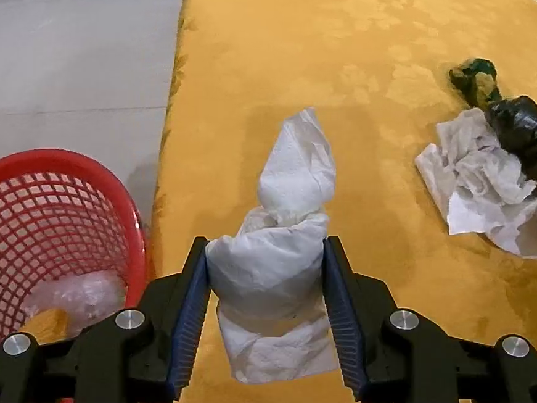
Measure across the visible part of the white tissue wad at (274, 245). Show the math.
True span ≈ 3.4 cm
Edge pixels: (206, 247), (323, 245)
Apparent span = sqrt((323 - 206)^2 + (247 - 245)^2) = 117 px
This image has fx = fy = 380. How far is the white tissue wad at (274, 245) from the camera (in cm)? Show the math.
Distance from the camera = focal length * true span / apparent span = 380 * 3.4 / 117 = 11.0 cm
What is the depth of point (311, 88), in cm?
31.4
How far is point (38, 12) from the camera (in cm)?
112.2
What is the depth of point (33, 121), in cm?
80.0
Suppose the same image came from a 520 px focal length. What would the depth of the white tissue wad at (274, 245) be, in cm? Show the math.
Distance from the camera = focal length * true span / apparent span = 520 * 3.4 / 117 = 15.1 cm
